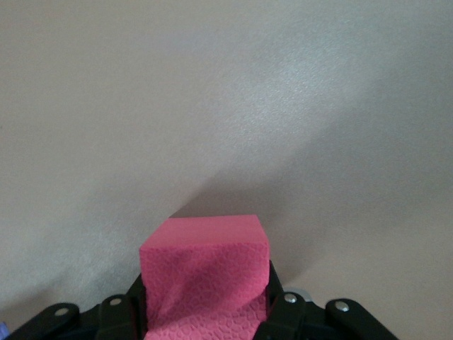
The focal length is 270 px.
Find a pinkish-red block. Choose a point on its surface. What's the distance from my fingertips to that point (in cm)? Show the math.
Where the fingertips would meet: at (210, 270), depth ≈ 16.4 cm
Pinkish-red block: at (205, 265), depth ≈ 12.3 cm
Forward = object depth − fingertip depth = 12.3 − 16.4 = -4.1 cm
Right of the fingertips ≈ 0.1 cm
Down from the fingertips ≈ -1.7 cm
Distance = √(forward² + right² + down²) = √((-4.1)² + 0.1² + (-1.7)²) = 4.4 cm
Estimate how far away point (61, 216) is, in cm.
18.2
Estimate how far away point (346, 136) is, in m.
0.18
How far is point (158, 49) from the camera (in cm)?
17.7
